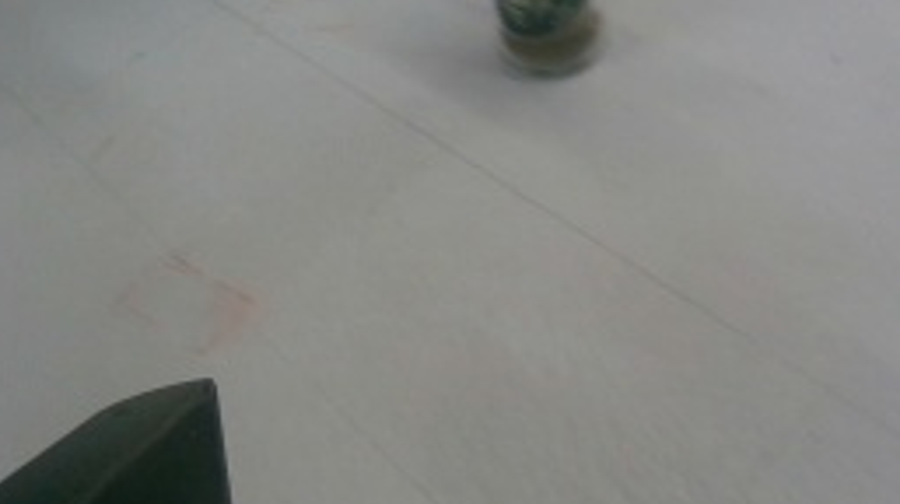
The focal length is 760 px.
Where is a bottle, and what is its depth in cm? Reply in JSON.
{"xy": [548, 8], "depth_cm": 25.8}
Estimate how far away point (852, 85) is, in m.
0.260
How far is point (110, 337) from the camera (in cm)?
24.3
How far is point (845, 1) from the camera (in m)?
0.285
